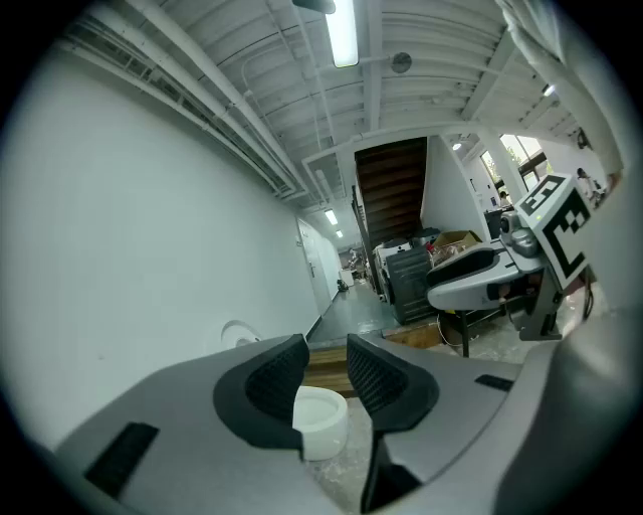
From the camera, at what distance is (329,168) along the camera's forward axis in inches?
96.25

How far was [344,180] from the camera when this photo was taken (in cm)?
265.7

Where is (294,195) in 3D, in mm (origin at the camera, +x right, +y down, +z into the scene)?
(-490, -1096, 2464)

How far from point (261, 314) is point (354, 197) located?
2.998 m

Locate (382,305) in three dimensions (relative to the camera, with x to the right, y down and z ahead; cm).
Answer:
(104.4, 81.3, 254.2)

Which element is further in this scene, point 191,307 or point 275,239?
point 275,239

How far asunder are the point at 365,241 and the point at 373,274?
2.575ft

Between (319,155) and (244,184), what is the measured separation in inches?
40.36

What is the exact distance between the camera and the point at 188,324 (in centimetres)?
64.7

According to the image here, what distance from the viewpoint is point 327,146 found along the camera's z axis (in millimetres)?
1888

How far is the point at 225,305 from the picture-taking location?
957mm

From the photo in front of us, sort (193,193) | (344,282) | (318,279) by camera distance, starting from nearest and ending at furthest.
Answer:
(193,193)
(318,279)
(344,282)

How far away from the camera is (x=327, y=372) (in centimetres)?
147.6

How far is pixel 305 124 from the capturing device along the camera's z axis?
1.507m

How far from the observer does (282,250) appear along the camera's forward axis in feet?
6.907

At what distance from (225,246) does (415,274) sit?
2002 millimetres

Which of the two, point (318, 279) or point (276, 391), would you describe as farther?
point (318, 279)
